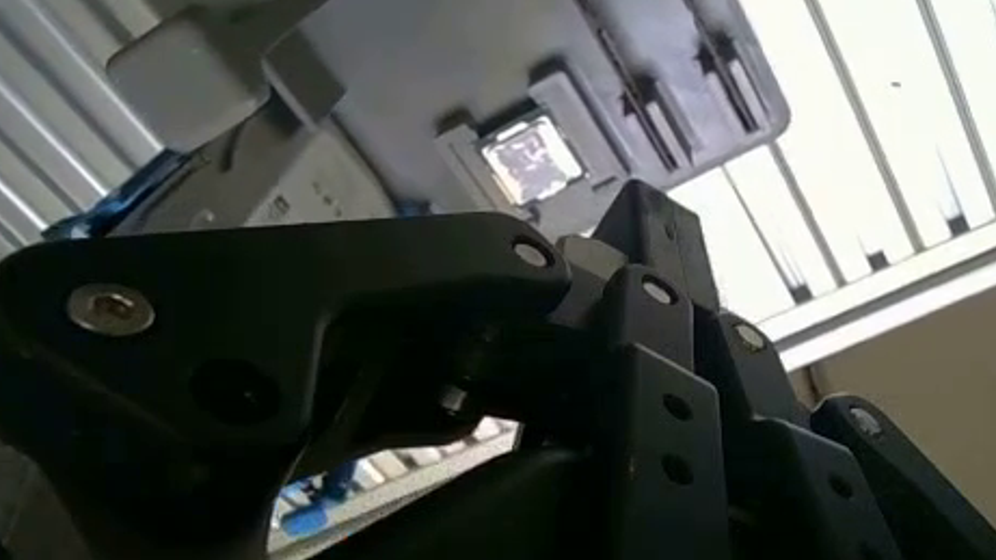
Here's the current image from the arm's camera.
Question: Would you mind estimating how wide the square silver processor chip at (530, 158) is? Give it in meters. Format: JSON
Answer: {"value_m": 0.035}

